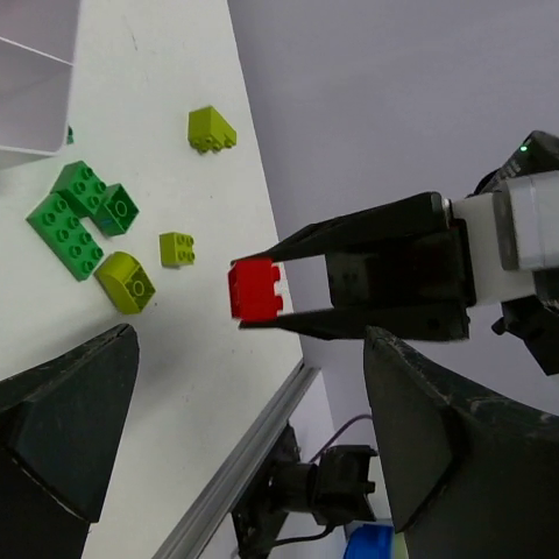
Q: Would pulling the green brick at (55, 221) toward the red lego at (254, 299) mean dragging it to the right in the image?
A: yes
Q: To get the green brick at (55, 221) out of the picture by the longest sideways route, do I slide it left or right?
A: right
